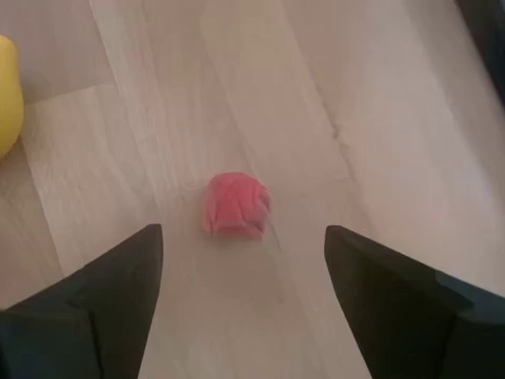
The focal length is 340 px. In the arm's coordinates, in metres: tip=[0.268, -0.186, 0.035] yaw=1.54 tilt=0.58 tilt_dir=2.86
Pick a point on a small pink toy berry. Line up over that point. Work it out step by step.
Small pink toy berry: at (237, 205)
Spot straight below the gripper: (208, 250)
Gap right in the picture ≈ 0.009 m
Gap up in the picture ≈ 0.018 m
Picture right, in the arm's axes = (cos(yaw), sin(yaw)) = (cos(1.54), sin(1.54)) = (0.031, 1.000)
Picture up, in the arm's axes = (-sin(yaw), cos(yaw)) = (-1.000, 0.031)
Move = gap right × picture right + gap up × picture up = 0.009 × (0.031, 1.000) + 0.018 × (-1.000, 0.031) = (-0.018, 0.010) m
Target = tip + move = (0.268, -0.186) + (-0.018, 0.010) = (0.250, -0.176) m
Length of the move = √((-0.018)² + 0.010²) = 0.021 m
Lined up before the move (within 0.02 m)? 0.021 ≥ 0.02, so no
